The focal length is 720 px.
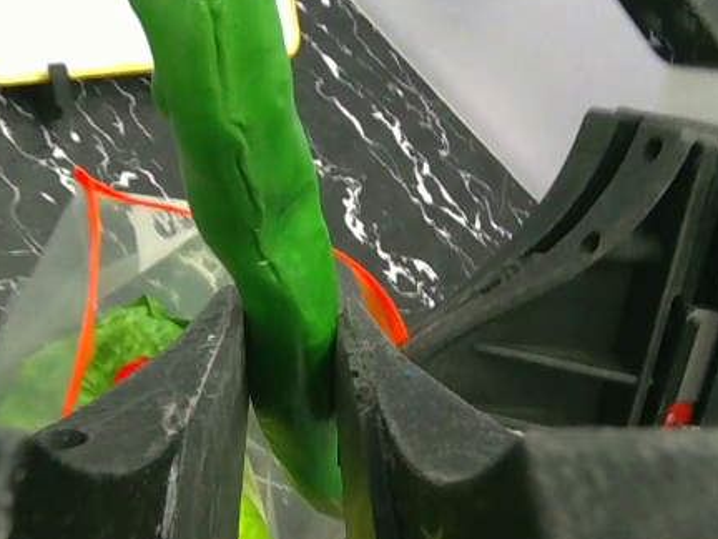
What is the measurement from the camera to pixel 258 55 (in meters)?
0.091

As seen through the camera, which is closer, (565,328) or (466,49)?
(565,328)

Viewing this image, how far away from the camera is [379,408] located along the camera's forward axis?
0.090 metres

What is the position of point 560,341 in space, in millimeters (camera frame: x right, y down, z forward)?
(62, 22, 229)

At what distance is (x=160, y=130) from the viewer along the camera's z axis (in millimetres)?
552

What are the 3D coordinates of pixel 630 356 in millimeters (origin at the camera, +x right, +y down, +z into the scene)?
(81, 26, 225)

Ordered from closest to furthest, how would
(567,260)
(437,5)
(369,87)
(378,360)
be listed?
(378,360) → (567,260) → (369,87) → (437,5)

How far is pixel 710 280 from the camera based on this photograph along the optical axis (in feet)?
0.707

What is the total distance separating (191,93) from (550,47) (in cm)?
73.2

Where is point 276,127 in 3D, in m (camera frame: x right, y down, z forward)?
(-0.012, -0.020, 0.099)

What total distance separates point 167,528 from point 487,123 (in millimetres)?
785

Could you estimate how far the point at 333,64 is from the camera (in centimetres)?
72.0

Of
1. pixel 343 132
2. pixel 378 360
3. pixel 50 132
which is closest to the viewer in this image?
pixel 378 360

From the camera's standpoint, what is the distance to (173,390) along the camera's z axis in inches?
3.70

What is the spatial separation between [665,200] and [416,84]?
0.604 metres

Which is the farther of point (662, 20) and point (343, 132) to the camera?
point (343, 132)

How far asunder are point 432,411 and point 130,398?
38mm

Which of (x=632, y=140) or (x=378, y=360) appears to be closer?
(x=378, y=360)

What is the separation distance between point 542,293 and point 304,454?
0.108 metres

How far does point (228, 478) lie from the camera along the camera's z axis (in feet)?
0.385

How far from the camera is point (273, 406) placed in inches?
5.28

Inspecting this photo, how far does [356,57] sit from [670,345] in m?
0.594

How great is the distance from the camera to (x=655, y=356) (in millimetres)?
221
